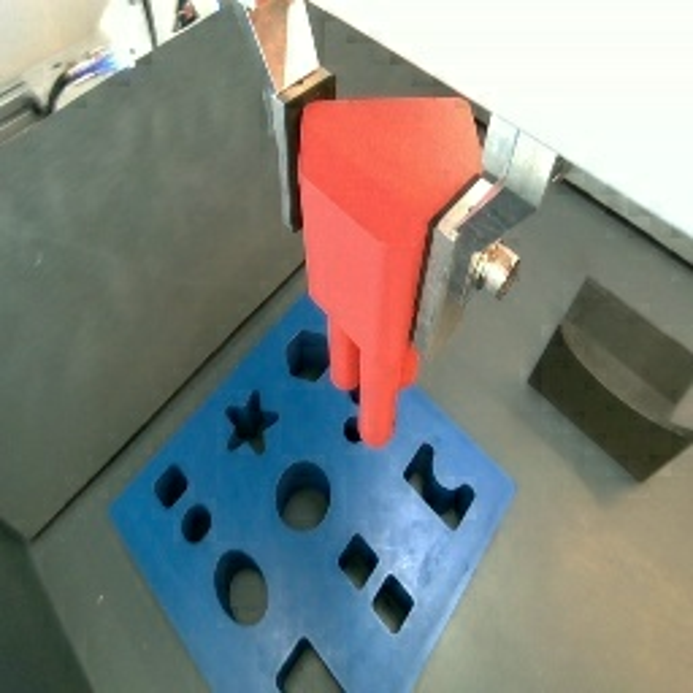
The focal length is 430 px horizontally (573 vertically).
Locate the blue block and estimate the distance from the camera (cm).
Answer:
(366, 515), 32.9 cm

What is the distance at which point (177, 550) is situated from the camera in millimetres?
318

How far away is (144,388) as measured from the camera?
40.3cm

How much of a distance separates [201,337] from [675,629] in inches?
18.05

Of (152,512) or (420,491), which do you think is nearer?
(152,512)

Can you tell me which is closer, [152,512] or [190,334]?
[152,512]

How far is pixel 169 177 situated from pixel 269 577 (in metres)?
0.258

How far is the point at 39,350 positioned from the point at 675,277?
0.652 m

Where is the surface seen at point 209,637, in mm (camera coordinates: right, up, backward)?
(-90, -151, -294)

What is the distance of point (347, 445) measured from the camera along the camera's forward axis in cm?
35.3

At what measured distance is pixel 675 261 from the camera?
50.3 cm

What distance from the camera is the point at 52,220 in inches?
11.77

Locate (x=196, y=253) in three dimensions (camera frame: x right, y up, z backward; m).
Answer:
(-0.136, 0.069, -0.406)

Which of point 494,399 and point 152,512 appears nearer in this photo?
point 152,512

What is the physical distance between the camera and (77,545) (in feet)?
1.207

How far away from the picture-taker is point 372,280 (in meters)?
0.125

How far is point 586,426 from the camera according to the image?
0.406m

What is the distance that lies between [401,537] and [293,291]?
0.811 ft
